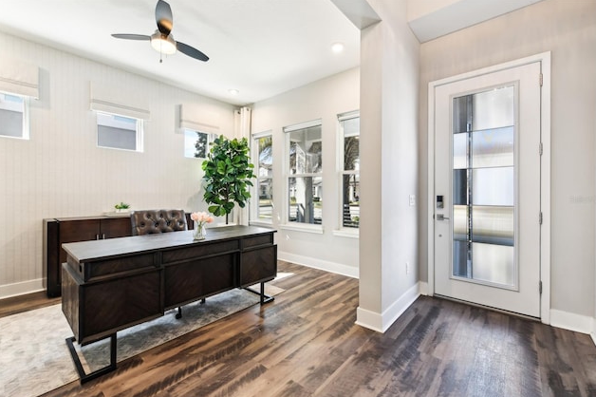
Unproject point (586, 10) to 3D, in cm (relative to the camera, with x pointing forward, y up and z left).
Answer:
(221, 161, -248)

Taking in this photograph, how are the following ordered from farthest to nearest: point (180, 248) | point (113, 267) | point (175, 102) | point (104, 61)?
point (175, 102)
point (104, 61)
point (180, 248)
point (113, 267)

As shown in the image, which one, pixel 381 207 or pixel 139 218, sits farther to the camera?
pixel 139 218

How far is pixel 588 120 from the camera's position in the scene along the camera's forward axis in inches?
86.6

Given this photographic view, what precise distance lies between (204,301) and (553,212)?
3.58 m

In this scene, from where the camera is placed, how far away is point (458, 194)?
9.34 feet

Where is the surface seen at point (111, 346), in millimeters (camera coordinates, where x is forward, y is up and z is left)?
(1787, -1014, 1281)

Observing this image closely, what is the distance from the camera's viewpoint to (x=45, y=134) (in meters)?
3.35

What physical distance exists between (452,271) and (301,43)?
10.6 feet

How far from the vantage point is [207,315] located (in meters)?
2.58

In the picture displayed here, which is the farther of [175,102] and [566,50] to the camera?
[175,102]

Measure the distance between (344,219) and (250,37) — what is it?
278 centimetres

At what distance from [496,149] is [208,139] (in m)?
4.62

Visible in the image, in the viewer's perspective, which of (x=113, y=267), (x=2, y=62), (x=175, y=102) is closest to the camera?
(x=113, y=267)

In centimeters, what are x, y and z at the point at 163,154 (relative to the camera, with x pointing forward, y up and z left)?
(445, 76, 230)

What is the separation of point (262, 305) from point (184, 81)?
377cm

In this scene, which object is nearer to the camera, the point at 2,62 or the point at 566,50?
the point at 566,50

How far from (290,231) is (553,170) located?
3.49 m

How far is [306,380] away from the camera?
1.68 meters

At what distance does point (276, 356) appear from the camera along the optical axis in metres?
1.93

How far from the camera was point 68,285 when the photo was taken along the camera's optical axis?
1.85 m

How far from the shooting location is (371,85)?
7.65 feet

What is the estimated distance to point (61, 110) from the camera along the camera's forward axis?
3.47 meters
